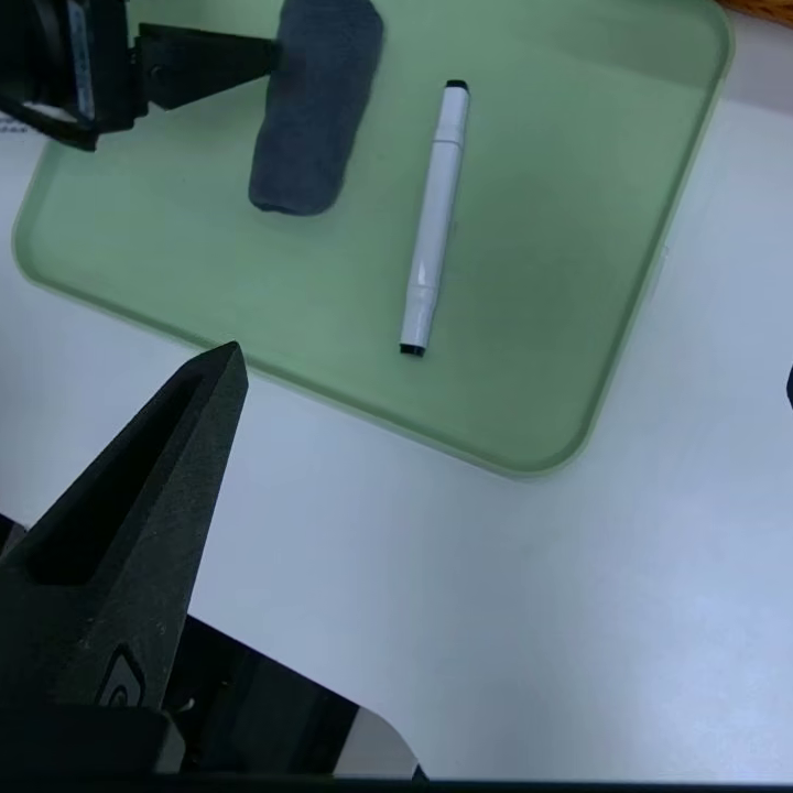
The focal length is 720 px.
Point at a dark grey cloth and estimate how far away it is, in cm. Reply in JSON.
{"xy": [312, 58], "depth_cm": 36.9}
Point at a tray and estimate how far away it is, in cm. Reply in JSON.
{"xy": [596, 73], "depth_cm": 38.4}
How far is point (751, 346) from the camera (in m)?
0.353
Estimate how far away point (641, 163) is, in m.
0.373
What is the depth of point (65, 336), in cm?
44.5
